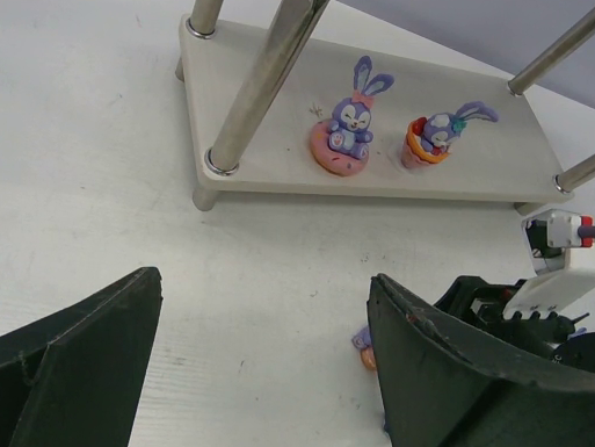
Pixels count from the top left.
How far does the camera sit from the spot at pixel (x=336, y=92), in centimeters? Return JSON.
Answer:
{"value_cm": 49.4}
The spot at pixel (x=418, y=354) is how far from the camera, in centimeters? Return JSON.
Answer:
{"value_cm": 9.8}
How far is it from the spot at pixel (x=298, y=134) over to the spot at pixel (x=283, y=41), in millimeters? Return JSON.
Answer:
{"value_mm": 170}
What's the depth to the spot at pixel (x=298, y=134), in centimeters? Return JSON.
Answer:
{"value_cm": 44.1}
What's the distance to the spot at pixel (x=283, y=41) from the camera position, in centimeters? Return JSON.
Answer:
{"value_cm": 27.3}
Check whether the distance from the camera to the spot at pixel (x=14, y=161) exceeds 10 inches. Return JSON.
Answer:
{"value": true}
